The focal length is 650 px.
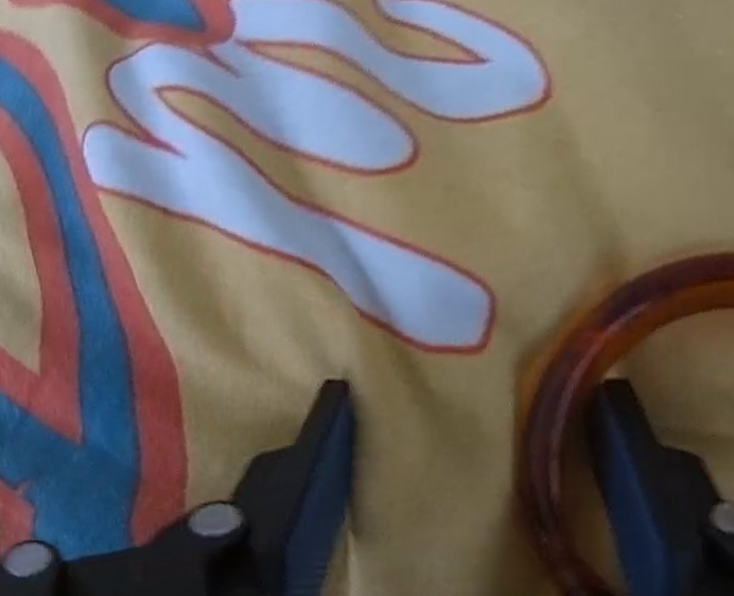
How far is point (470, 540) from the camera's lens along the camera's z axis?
99mm

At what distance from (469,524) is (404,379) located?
2.7 centimetres

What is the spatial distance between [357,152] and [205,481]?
0.071 meters

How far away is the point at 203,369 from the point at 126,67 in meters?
0.087

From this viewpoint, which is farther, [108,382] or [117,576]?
[108,382]

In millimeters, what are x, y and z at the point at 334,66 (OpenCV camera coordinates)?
(-8, -51, 139)

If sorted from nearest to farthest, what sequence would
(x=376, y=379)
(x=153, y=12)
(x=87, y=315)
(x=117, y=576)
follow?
(x=117, y=576)
(x=376, y=379)
(x=87, y=315)
(x=153, y=12)

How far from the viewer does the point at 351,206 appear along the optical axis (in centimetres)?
12.5

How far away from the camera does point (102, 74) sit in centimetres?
15.9

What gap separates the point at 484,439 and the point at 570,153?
5.7 cm

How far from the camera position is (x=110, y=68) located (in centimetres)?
15.9

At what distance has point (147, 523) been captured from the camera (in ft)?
0.377

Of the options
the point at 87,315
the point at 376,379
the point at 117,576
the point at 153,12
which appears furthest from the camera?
the point at 153,12

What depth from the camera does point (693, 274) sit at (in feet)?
0.334

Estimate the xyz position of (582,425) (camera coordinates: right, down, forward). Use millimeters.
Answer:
(36, 22, 104)

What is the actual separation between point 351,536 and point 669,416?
0.058 meters

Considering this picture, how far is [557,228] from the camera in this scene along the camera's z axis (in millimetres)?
114

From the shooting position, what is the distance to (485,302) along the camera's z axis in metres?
0.112

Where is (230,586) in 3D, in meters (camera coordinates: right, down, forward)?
(-0.018, 0.037, 0.076)

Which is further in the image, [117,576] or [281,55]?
[281,55]

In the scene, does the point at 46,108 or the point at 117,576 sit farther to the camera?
the point at 46,108

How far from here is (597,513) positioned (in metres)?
0.100

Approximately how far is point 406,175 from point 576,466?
0.207 feet
